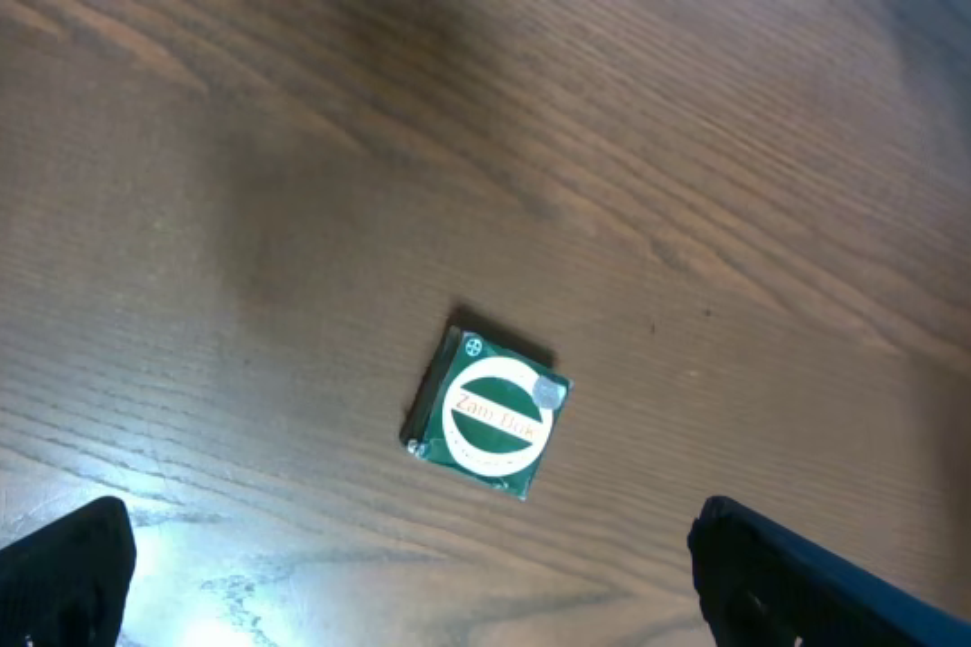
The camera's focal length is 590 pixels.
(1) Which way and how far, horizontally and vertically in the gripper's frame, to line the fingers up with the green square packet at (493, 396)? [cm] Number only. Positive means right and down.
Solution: [4.0, 7.6]
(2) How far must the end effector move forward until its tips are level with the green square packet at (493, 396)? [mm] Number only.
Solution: 157
